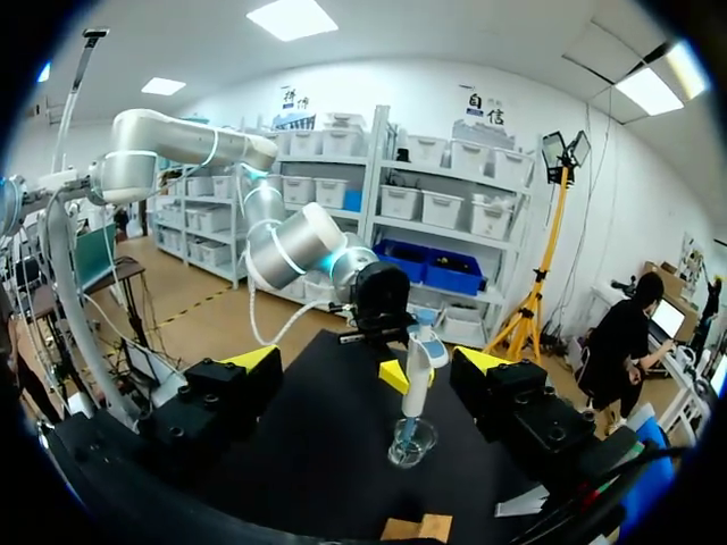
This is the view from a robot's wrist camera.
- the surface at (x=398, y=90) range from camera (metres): 1.84
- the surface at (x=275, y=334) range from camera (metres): 1.74
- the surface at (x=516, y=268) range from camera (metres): 1.51
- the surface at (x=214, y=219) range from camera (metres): 2.33
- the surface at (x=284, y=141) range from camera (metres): 1.81
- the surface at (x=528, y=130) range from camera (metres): 1.58
